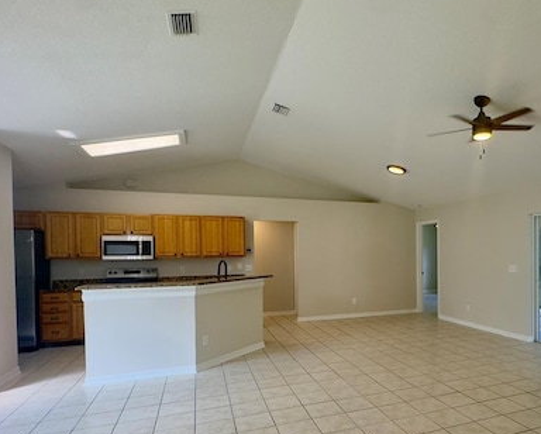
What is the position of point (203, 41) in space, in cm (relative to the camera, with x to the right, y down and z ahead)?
(-48, -139, 331)

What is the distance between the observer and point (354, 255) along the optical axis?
26.3 ft

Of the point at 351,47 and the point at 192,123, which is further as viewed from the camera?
the point at 192,123

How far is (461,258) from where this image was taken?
22.1 feet

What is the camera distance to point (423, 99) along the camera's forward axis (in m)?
3.79

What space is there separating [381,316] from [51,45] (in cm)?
713

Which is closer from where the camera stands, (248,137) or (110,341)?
(110,341)

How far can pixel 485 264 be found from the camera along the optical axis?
6.10 metres

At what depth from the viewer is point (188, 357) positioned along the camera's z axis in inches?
180

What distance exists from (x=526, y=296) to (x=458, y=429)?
12.0 feet

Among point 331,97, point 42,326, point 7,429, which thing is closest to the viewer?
point 7,429

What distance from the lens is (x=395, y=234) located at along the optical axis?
8239mm

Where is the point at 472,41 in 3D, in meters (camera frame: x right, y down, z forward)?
(1.61, -1.37, 2.84)

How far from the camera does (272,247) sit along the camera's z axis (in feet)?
29.2

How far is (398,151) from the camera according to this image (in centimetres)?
537

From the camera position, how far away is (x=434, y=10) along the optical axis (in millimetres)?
2716

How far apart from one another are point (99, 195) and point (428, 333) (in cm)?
637

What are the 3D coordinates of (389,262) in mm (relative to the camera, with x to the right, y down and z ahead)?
(2832, 1095, 8158)

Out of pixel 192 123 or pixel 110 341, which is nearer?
pixel 110 341

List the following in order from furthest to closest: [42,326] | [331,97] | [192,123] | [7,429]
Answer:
[42,326]
[192,123]
[331,97]
[7,429]

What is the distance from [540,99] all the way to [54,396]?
5715mm

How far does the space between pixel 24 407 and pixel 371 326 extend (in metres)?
5.35

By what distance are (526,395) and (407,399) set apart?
3.99ft
